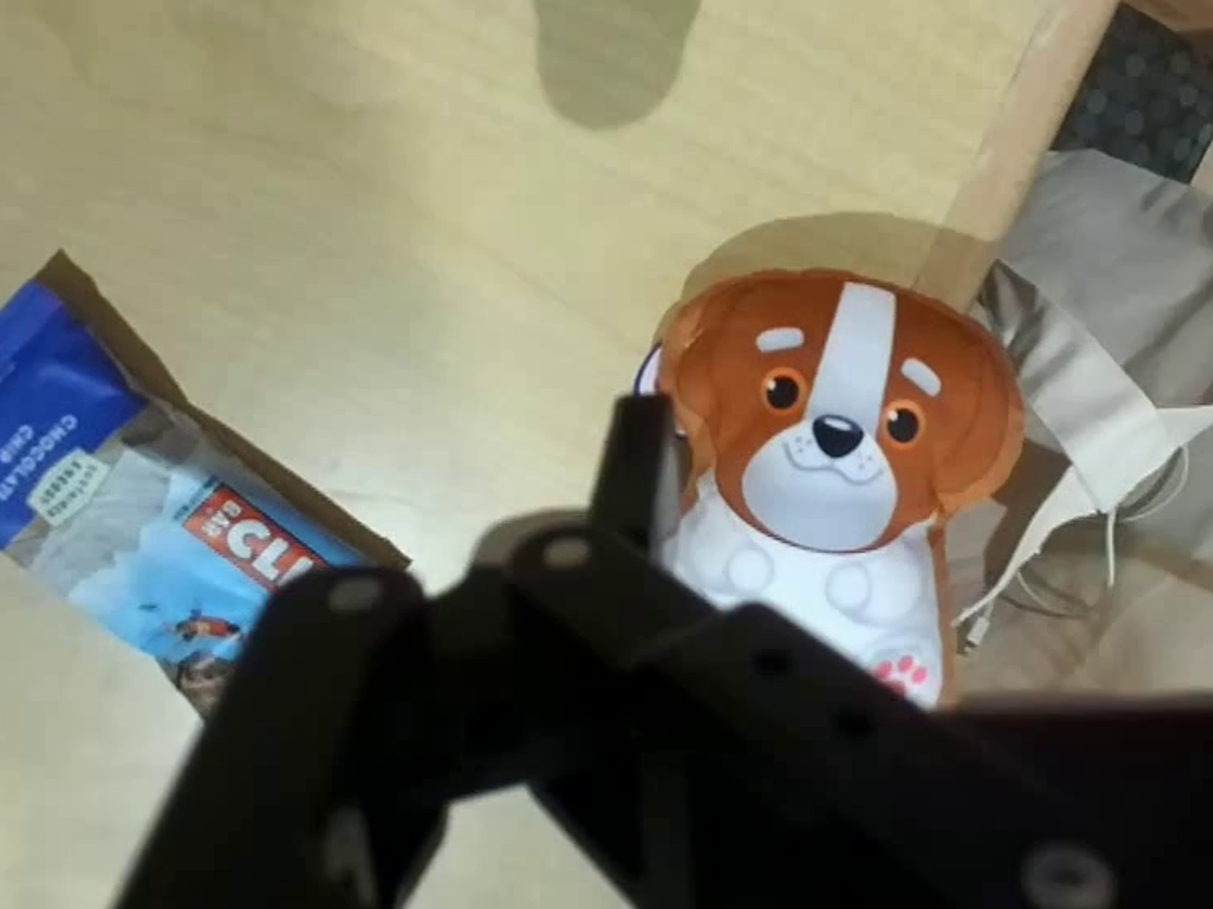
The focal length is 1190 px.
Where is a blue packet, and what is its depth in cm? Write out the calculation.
Pixel: (91, 480)
Endpoints: (51, 588), (191, 419)
Span in the image = √((191 − 51)² + (588 − 419)²) = 219 px
Physical span ≈ 6.4 cm
Depth = focal length × physical span / span in the image = 1190 × 6.4 / 219 = 34.8 cm
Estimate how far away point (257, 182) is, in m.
0.35
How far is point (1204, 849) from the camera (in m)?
0.08
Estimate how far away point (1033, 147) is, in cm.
38.2
